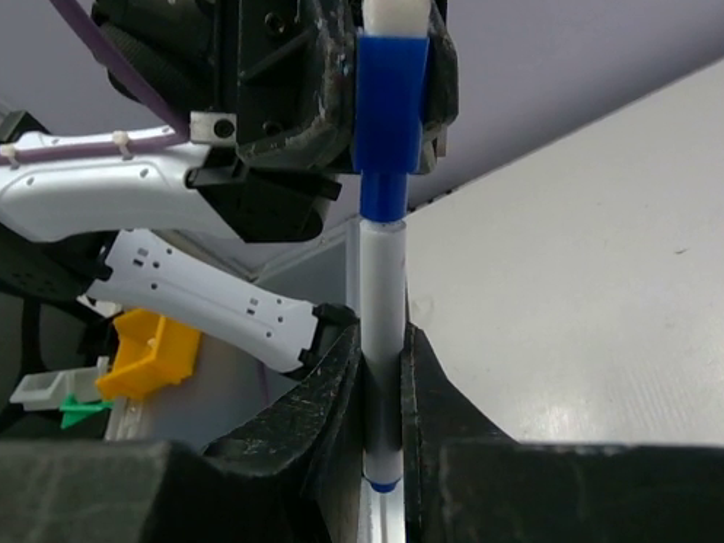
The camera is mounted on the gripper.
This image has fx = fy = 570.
> distance camera pixel (98,409)
(a) 1.787 metres
(b) 1.182 metres
b
> Tell me how far into the scene pixel (257,133) sits, measured from the camera.
(a) 0.167 metres
(b) 0.728 metres
(c) 0.349 metres
a
> How much larger is the depth of pixel (463,200) than that of pixel (647,236)?
(a) 0.190 metres
(b) 0.054 metres
(c) 0.357 metres
(d) 0.101 metres
a
> I need to know which of pixel (547,267) and pixel (391,331) is farther from the camera.
(a) pixel (391,331)
(b) pixel (547,267)
b
